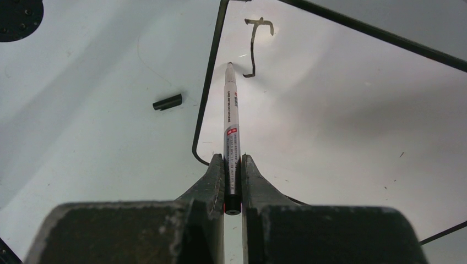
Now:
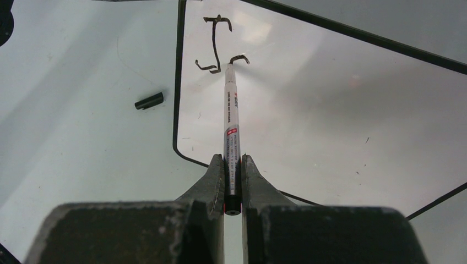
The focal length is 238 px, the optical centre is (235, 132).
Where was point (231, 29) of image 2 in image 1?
[272, 33]
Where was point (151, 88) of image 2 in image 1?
[170, 89]
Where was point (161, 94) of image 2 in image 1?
[180, 95]
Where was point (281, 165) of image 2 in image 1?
[304, 175]
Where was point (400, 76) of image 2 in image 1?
[443, 90]
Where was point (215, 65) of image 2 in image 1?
[250, 69]
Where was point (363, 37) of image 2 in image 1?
[409, 48]
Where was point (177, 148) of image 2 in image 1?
[196, 151]
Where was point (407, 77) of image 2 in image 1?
[451, 91]
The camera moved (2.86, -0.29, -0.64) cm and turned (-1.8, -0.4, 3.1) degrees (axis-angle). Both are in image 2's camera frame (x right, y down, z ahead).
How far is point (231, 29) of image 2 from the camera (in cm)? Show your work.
Same point in image 1: (272, 33)
Lens distortion: small
Corrected for the turn = (272, 33) rotated by (1.8, 0.4, -3.1) degrees = (269, 22)
Shift in x = 269 - 231 = 38 px
Pixels from centre = 269 - 235 = 34 px
Depth = (focal length * move right - pixels from centre * move ahead) / shift = (238 * 2.86 - 34 * (-0.64)) / 38 = (680.68 - (-21.76)) / 38 = 702.44 / 38 = 18.5 cm
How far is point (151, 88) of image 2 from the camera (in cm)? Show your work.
Same point in image 1: (170, 89)
Lens distortion: small
Corrected for the turn = (170, 89) rotated by (1.8, 0.4, -3.1) degrees = (169, 85)
Shift in x = 169 - 151 = 18 px
Pixels from centre = 169 - 235 = -66 px
Depth = (focal length * move right - pixels from centre * move ahead) / shift = (238 * 2.86 - (-66) * (-0.64)) / 18 = (680.68 - 42.24) / 18 = 638.44 / 18 = 35.5 cm
